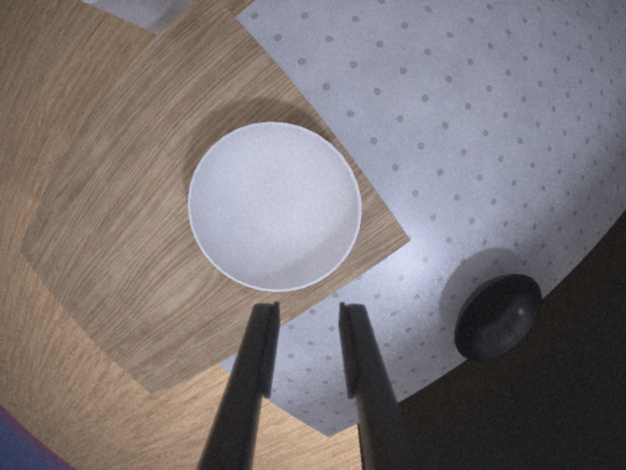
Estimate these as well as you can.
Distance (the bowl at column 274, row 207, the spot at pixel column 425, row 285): 21.9 centimeters.
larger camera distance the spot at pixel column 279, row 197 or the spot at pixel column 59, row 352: The spot at pixel column 59, row 352.
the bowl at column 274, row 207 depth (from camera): 33.9 centimeters.
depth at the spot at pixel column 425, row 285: 37.9 centimeters.
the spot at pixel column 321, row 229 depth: 34.0 centimeters.
